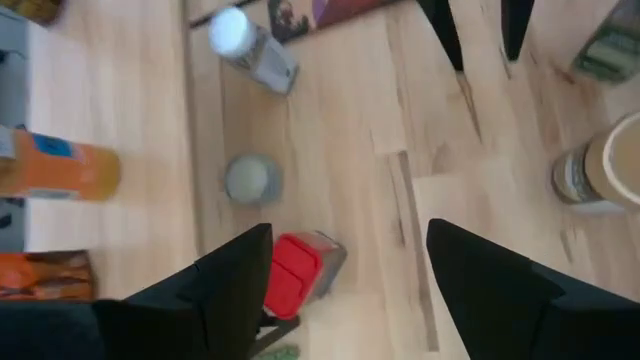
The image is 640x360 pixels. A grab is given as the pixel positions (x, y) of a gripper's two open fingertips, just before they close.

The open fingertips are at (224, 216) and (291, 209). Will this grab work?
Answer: No

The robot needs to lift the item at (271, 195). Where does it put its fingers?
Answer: [[250, 213], [265, 148]]

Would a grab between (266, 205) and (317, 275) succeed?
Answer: No

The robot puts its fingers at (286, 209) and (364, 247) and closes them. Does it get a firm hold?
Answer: No

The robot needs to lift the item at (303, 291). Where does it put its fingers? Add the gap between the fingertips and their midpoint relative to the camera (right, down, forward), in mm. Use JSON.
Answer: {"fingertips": [[300, 223], [315, 318]], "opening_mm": 86, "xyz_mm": [-14, 80, 299]}

